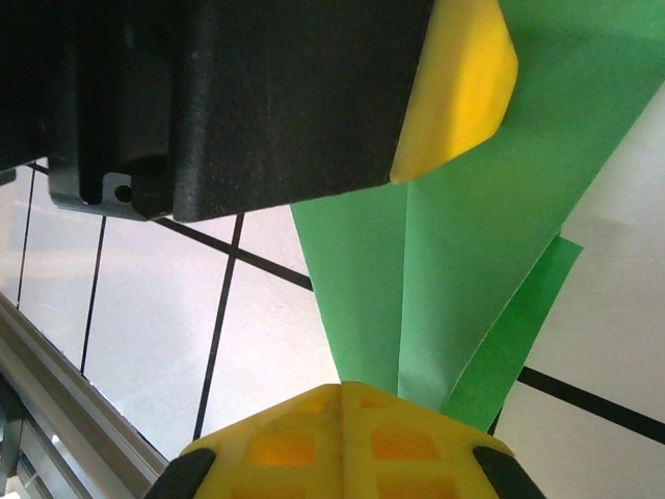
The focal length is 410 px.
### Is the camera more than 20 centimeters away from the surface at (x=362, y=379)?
no

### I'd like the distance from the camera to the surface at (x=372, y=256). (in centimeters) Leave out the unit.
10.8

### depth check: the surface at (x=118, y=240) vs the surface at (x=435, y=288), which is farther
surface at (x=118, y=240)

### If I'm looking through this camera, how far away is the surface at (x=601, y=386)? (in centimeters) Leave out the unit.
8.6

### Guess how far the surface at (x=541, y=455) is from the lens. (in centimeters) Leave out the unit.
9.3

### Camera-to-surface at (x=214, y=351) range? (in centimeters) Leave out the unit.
15.8

